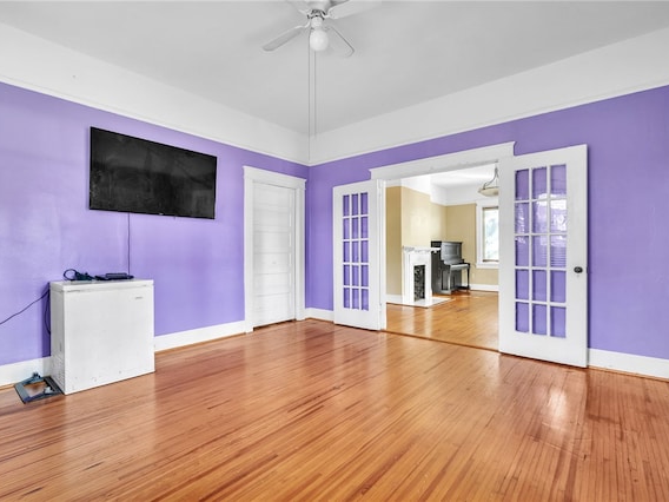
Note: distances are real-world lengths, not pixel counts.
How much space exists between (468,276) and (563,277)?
6.14 meters

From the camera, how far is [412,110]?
445 centimetres

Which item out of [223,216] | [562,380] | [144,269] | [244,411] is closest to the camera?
[244,411]

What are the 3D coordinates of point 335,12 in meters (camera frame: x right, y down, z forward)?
(0.00, -1.68, 2.37)

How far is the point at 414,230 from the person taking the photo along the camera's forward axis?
7.56m

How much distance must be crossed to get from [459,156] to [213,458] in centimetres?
384

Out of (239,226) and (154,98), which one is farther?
(239,226)

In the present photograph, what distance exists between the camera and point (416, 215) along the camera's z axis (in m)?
7.70

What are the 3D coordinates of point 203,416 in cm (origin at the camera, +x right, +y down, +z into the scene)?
(-89, 112, 224)

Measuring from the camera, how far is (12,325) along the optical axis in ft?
8.94

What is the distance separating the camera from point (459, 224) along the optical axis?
9.48 metres

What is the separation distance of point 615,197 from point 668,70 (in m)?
1.10

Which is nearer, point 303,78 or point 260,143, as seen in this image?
point 303,78

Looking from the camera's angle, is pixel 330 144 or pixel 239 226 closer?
pixel 239 226

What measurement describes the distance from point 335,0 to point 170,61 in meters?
1.93

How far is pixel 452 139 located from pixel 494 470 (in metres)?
3.50

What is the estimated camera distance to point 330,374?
304 cm

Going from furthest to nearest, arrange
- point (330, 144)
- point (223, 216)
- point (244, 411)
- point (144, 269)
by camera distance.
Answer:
point (330, 144), point (223, 216), point (144, 269), point (244, 411)

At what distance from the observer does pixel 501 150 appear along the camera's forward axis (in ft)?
12.3

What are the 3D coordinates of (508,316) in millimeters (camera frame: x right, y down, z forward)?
(1851, 699, 3646)

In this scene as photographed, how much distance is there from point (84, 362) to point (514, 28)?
4.55m

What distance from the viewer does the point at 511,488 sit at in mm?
1582

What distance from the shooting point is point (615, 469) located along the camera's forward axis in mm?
1736
